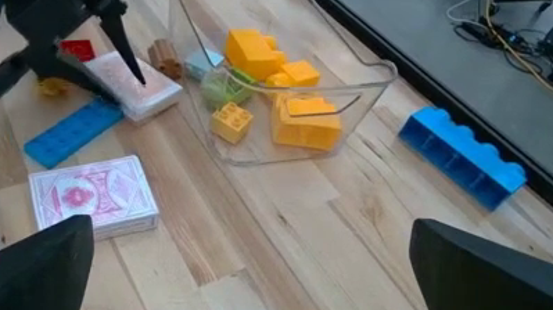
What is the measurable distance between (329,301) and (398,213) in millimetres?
132

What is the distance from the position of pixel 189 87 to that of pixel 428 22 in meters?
2.78

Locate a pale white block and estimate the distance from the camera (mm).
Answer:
(140, 94), 445 mm

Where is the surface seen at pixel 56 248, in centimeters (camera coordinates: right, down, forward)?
(-4.2, 1.8, 8.2)

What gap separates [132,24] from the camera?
1.837 ft

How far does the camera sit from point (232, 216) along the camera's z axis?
0.40 meters

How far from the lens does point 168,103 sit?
464 millimetres

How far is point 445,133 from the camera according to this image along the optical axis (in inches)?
20.71

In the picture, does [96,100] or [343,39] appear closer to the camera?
[96,100]

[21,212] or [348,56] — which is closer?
[21,212]

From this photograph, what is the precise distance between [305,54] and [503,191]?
28.7 centimetres

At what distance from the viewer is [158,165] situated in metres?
0.41

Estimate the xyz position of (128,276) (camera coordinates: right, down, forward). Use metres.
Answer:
(-0.113, 0.093, 0.332)

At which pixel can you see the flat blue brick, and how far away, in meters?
[76,129], 0.401 meters

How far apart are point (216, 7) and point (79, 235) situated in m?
0.60

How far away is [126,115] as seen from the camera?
43.8cm

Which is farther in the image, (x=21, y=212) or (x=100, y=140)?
(x=100, y=140)

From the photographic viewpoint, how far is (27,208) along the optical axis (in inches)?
13.49

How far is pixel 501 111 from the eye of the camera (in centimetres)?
246.0
